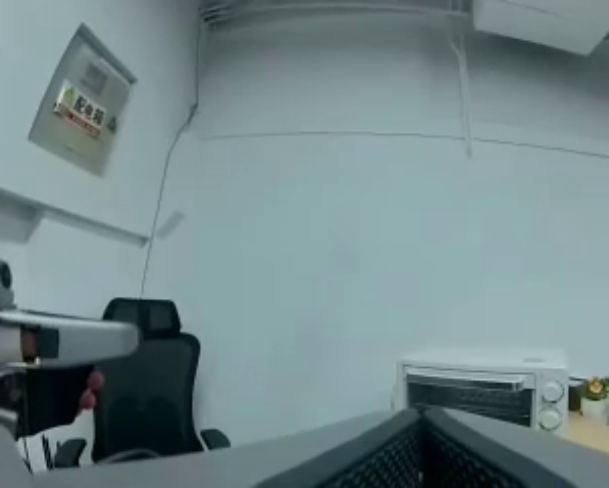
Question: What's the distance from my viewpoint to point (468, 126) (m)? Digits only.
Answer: 1.573

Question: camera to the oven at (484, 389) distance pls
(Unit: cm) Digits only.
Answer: 55.5

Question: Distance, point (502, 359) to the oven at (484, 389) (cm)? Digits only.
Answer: 10.4

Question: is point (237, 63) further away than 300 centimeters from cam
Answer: nope

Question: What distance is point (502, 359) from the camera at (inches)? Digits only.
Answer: 23.6

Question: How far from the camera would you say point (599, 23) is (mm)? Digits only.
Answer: 1015

